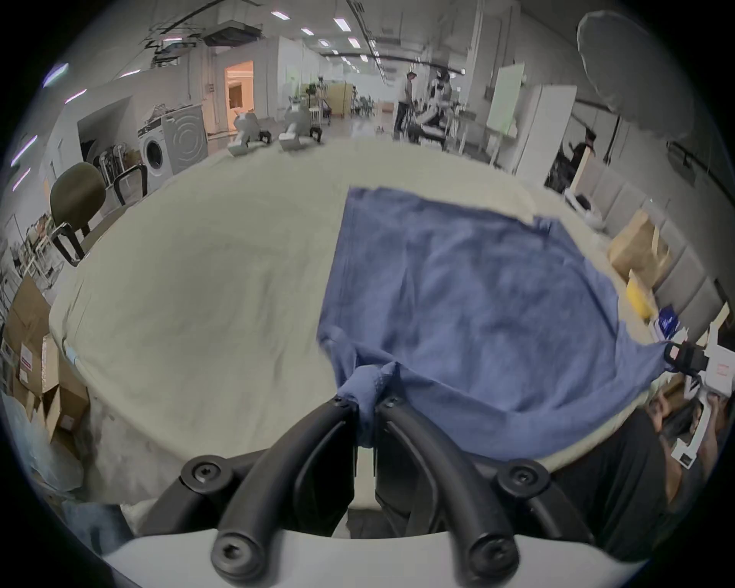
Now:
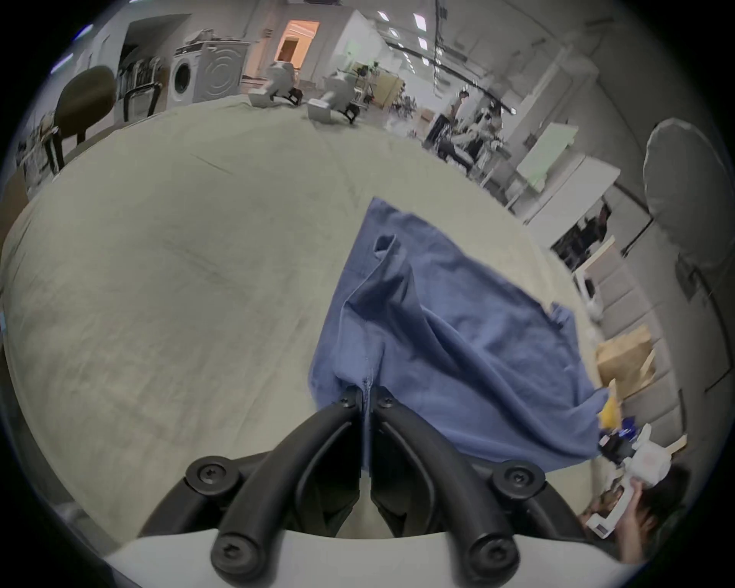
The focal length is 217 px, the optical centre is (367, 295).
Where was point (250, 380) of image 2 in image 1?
[300, 286]
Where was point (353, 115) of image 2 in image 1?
[318, 135]
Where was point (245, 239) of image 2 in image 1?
[276, 229]
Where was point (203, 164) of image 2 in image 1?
[225, 203]
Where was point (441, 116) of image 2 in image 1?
[400, 103]
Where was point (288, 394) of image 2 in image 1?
[323, 287]
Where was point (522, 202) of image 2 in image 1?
[504, 153]
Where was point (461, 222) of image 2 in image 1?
[427, 181]
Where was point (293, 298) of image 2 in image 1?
[315, 246]
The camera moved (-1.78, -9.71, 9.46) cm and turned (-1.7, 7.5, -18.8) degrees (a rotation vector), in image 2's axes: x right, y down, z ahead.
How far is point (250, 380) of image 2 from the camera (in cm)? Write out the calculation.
Same point in image 1: (300, 286)
Lens distortion: too large to triangulate
Estimated depth ≈ 11.9 cm
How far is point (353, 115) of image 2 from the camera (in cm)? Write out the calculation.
Same point in image 1: (318, 135)
Lens distortion: too large to triangulate
Estimated depth ≈ 58.7 cm
